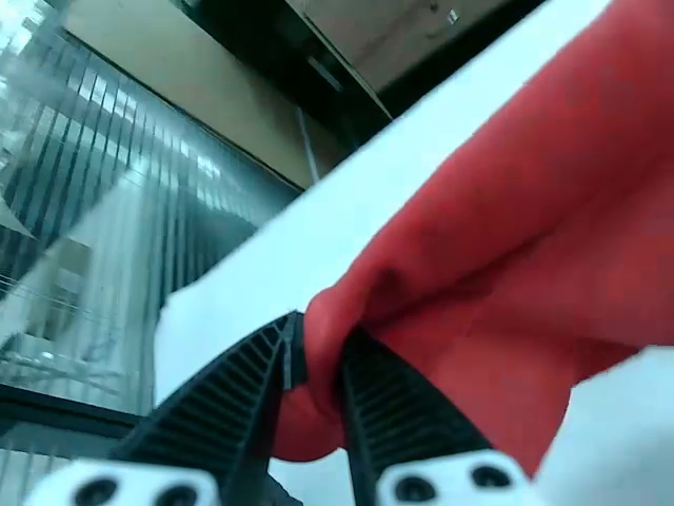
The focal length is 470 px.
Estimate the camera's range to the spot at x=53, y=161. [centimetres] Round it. Close to 103cm.
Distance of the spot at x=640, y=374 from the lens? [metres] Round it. It's 0.31m away.
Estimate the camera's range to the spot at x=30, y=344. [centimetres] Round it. About 79cm.
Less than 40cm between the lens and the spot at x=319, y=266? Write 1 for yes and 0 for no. 0
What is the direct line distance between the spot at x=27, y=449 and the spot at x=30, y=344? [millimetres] The distance is about 237mm.
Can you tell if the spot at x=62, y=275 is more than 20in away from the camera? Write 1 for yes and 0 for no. 1
